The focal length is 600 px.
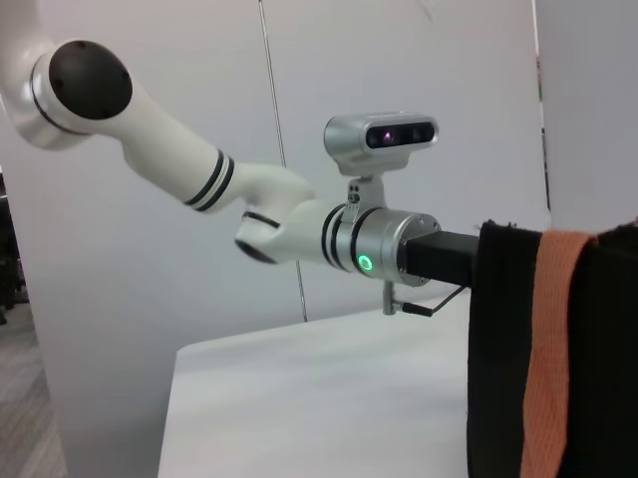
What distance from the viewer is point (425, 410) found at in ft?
1.84

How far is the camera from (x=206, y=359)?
0.79 metres

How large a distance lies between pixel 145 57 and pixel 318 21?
251 mm

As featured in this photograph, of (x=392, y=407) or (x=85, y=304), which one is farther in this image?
(x=85, y=304)

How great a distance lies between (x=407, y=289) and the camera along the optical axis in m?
0.95

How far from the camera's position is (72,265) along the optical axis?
0.86 meters

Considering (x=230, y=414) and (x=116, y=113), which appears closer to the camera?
(x=116, y=113)

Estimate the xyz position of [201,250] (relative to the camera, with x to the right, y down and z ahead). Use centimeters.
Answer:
(-18.2, 1.5, 88.8)

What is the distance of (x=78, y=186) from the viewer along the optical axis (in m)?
0.85

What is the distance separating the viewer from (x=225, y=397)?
0.65m

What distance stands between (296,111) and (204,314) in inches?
13.05

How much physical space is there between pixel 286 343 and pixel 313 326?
0.244 feet

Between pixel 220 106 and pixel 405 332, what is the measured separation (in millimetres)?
414

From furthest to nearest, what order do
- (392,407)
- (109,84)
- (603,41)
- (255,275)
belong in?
(255,275)
(603,41)
(392,407)
(109,84)

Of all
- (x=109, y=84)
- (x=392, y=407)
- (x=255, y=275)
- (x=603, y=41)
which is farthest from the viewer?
(x=255, y=275)

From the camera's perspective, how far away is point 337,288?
36.94 inches

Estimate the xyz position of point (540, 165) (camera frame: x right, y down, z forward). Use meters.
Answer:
(0.340, -0.118, 0.961)

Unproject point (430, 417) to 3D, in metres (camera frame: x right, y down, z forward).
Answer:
(0.094, 0.160, 0.546)

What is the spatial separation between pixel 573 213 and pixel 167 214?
23.55 inches

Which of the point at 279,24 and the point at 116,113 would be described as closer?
the point at 116,113

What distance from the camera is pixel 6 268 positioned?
12.456 ft

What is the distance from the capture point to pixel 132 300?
2.891 feet

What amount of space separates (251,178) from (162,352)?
1.391 ft
